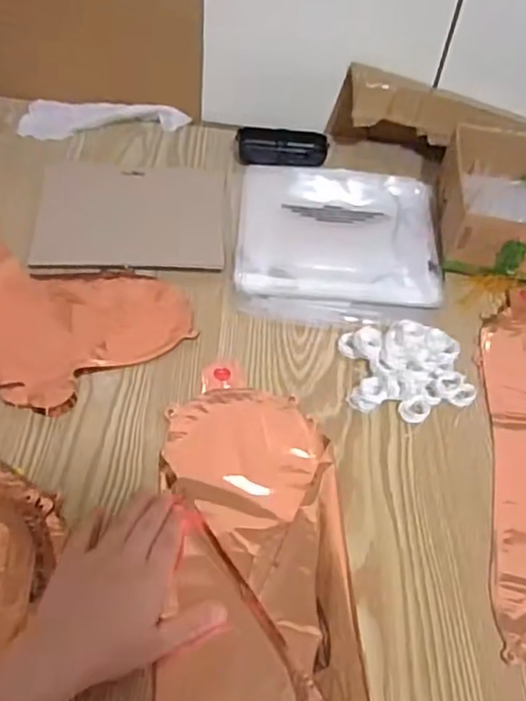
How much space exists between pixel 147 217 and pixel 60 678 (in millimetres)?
485

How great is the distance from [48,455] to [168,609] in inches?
6.72

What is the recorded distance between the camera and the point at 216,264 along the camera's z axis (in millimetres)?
660

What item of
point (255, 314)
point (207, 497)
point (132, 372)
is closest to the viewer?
point (207, 497)

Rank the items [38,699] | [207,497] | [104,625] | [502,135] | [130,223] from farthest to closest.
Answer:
1. [502,135]
2. [130,223]
3. [207,497]
4. [104,625]
5. [38,699]

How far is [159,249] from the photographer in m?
0.667

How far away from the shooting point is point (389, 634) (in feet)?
1.369

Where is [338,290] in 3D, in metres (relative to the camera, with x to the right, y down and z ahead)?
(0.080, -0.061, 0.667)

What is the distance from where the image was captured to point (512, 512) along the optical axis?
49.3cm

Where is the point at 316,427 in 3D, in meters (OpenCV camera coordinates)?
(0.046, 0.068, 0.532)

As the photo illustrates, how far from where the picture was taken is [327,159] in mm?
794

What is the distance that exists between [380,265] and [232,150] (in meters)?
0.258

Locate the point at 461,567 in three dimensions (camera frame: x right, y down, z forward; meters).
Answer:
(0.150, 0.165, 0.458)

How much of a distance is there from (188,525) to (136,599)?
0.072 m

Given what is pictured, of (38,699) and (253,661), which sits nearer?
(38,699)

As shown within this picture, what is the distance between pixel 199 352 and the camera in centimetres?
57.9

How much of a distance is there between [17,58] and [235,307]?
0.492m

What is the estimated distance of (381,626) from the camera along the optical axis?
0.420 meters

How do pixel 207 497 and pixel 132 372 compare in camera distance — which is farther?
pixel 132 372

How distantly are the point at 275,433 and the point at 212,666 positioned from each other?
0.634 ft

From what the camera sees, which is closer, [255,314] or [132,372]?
[132,372]

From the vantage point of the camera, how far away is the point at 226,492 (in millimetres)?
477

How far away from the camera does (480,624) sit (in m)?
0.428
